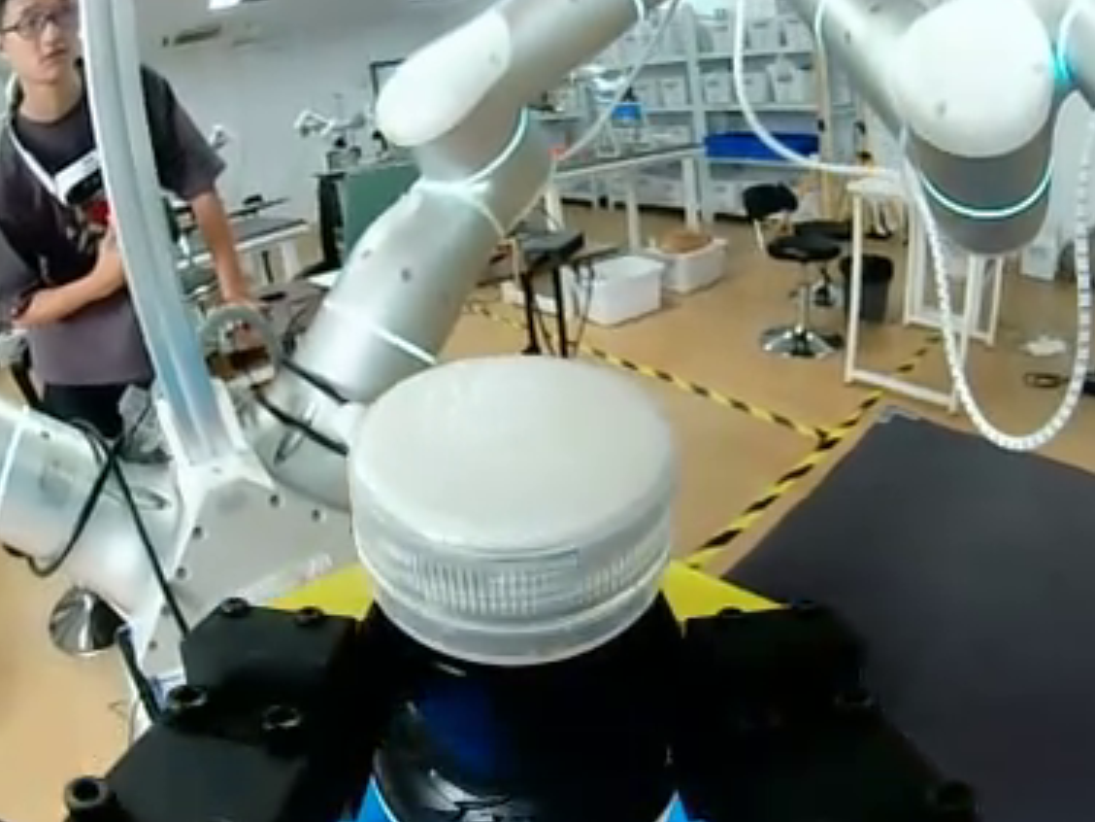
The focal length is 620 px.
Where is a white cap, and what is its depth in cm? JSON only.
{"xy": [508, 476], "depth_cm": 7.6}
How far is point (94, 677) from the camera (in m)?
1.10
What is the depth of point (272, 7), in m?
4.42
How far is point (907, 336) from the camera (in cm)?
235.4
